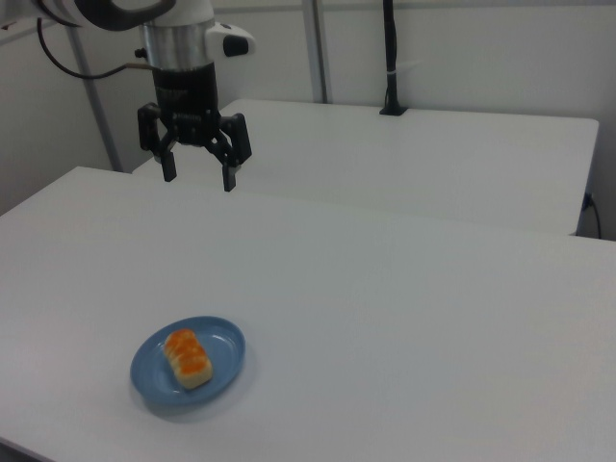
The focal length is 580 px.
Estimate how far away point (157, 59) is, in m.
0.674
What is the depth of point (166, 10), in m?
0.625
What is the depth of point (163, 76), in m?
0.694
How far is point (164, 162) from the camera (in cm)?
79.0
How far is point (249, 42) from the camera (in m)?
0.706
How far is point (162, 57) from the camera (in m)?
0.670
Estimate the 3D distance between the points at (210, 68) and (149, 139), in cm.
13.4
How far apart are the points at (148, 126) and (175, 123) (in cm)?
4.8
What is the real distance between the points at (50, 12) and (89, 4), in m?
0.086
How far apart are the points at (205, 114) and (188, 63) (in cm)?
7.4
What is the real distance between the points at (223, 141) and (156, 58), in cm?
13.6
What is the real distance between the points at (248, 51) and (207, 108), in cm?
8.5
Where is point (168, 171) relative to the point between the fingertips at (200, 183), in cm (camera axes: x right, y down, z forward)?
-4.4, -1.6, 0.1
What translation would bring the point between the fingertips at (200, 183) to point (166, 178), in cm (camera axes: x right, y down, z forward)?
-4.7, -0.7, 0.2
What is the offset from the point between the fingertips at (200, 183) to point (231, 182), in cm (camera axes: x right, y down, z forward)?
4.6, 0.1, -2.9
